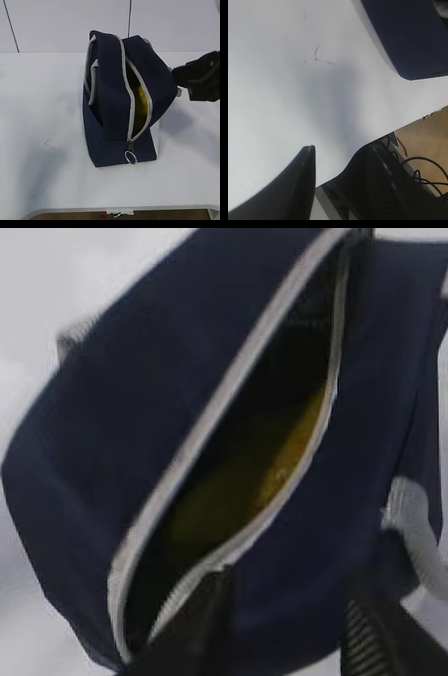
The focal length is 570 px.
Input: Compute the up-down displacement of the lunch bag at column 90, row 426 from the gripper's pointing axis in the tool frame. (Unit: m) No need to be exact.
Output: Up 0.01 metres.
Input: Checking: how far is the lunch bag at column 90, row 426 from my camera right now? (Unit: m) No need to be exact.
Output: 0.20 metres.
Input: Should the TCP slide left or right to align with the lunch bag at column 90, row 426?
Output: Left.
